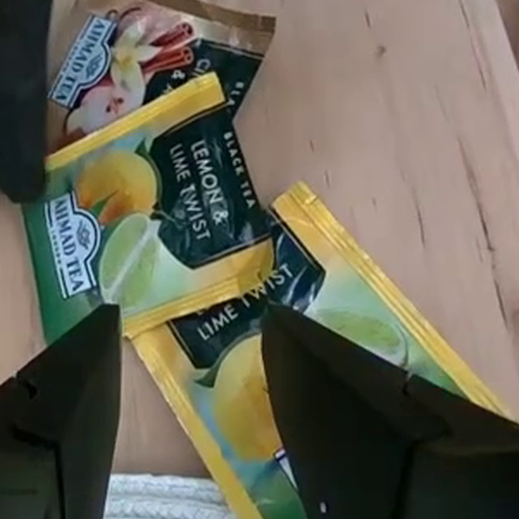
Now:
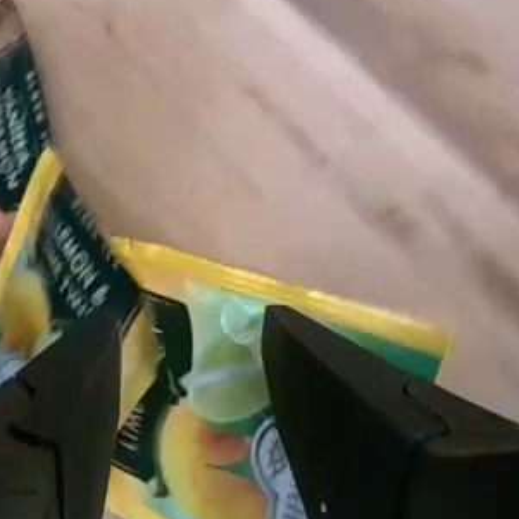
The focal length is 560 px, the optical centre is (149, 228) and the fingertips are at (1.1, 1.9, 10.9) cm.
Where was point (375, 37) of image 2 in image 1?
out of view
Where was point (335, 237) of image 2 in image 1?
[466, 301]
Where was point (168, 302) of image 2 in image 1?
[310, 258]
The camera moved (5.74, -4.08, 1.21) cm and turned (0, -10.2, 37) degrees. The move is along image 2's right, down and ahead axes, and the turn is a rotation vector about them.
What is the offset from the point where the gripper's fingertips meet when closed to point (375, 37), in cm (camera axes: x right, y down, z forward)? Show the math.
Same point in image 1: out of view, so can't triangulate
Depth by eye ≈ 10.0 cm
Right of the camera = (x − centre x) × depth ÷ focal length = (375 − 149) × 10.0 ÷ 560 = 4.0 cm
Down from the camera = (y − centre y) × depth ÷ focal length = (37 − 228) × 10.0 ÷ 560 = -3.4 cm
From the fingertips = (right, down, depth) − fingertips = (4.0, -3.4, 10.0) − (1.1, 1.9, 10.9) = (2.9, -5.3, -0.9) cm
Would closing now pinch that exact spot? no
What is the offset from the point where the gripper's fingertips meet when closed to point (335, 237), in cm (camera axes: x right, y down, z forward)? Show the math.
Same point in image 1: (466, 301)
Lens distortion: small
Corrected for the turn = (466, 301) rotated by (0, 10.2, -37) degrees = (584, 44)
Disparity in x = 584 − 335 = 249 px
Pixels from centre = 584 − 149 = 435 px
Depth = (focal length × move right − pixels from centre × move ahead) ÷ disparity = (560 × 5.74 − 435 × 1.21) ÷ 249 = (3214.4 − 526.35) ÷ 249 = 2688.05 ÷ 249 = 10.8 cm
Right of the camera = (x − centre x) × depth ÷ focal length = (335 − 149) × 10.8 ÷ 560 = 3.6 cm
Down from the camera = (y − centre y) × depth ÷ focal length = (237 − 228) × 10.8 ÷ 560 = 0.2 cm
From the fingertips = (right, down, depth) − fingertips = (3.6, 0.2, 10.8) − (1.1, 1.9, 10.9) = (2.5, -1.7, -0.1) cm
Would closing now pinch that exact spot? maybe
